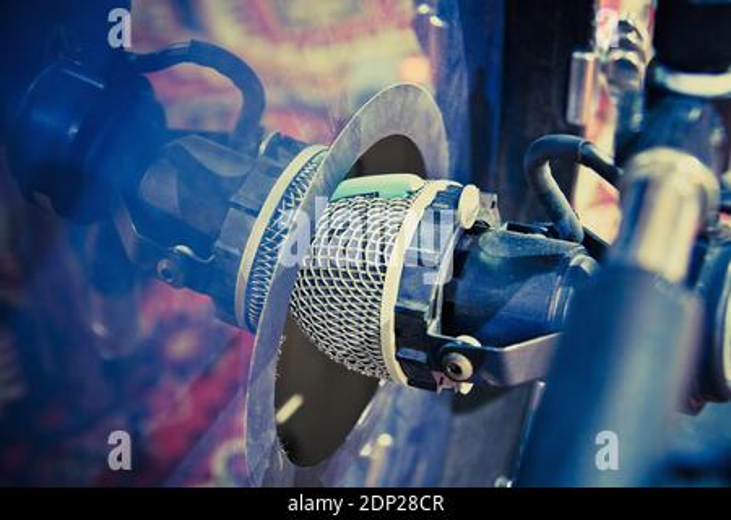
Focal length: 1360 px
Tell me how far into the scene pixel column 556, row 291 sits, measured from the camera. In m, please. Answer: 0.480 m
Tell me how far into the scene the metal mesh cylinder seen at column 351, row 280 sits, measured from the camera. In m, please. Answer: 0.490 m
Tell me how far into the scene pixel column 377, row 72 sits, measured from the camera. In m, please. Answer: 0.583 m
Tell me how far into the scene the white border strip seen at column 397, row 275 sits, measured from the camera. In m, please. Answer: 0.483 m
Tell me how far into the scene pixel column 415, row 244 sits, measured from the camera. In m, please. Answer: 0.486 m
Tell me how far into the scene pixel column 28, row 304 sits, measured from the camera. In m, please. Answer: 0.457 m
